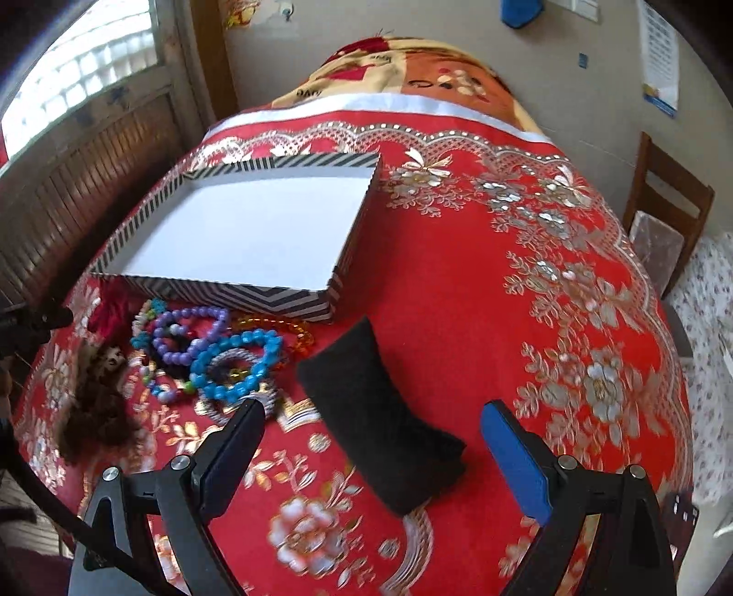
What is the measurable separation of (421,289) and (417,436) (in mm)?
124

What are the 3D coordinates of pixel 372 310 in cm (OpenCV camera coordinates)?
(0.3, -1.1, 21.0)

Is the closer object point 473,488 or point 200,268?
point 473,488

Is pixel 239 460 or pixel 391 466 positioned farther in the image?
pixel 391 466

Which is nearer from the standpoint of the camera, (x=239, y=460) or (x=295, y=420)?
(x=239, y=460)

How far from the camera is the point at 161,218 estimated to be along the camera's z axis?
320mm

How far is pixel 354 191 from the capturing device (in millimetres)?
303

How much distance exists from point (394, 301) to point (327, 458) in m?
0.122

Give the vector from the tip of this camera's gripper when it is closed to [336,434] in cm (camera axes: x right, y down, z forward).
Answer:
(-1.8, 2.1, 1.1)

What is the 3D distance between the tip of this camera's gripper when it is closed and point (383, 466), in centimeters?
3.2

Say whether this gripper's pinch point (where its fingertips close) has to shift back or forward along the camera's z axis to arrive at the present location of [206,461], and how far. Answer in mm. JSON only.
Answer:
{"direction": "back", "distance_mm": 63}

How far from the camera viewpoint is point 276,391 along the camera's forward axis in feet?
0.559

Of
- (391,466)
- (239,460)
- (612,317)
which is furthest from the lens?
(612,317)

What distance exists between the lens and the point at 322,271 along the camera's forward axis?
0.759 feet

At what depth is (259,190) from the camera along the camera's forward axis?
1.073ft

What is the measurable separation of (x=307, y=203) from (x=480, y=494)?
1.038 ft

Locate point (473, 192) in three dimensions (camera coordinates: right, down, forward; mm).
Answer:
(130, -165, 305)

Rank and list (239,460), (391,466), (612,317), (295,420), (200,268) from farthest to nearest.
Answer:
(200,268), (612,317), (295,420), (391,466), (239,460)

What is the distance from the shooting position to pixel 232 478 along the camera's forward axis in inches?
2.92

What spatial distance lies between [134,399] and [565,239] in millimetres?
461

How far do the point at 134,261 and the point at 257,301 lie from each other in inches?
10.00

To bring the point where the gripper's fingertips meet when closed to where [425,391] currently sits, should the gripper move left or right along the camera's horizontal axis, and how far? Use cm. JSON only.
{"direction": "right", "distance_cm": 3.5}

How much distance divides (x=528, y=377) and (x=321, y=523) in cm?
16.3

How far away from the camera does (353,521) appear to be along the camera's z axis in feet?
0.427

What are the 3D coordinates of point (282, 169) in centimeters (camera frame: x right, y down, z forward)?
(-11.6, -21.0, 32.8)

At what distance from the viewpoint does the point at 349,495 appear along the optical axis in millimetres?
139

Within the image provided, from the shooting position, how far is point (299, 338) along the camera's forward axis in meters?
0.191
